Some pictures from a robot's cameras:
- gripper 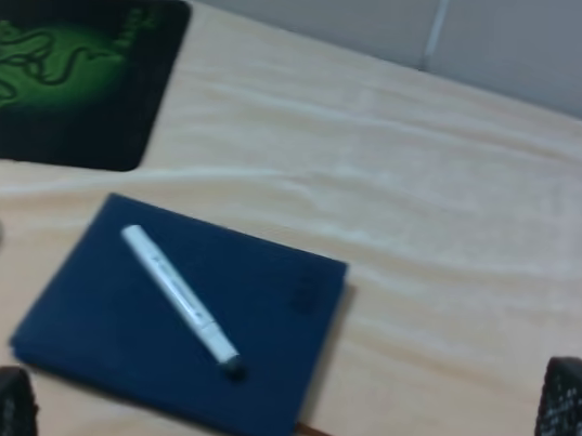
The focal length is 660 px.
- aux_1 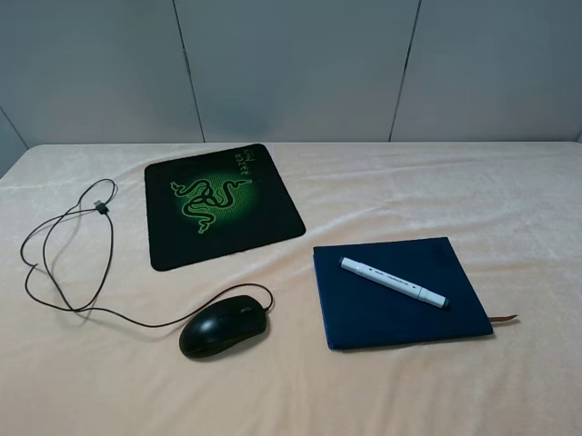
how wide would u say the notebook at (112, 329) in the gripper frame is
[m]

0.207 m.

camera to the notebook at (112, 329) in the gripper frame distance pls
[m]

0.473 m.

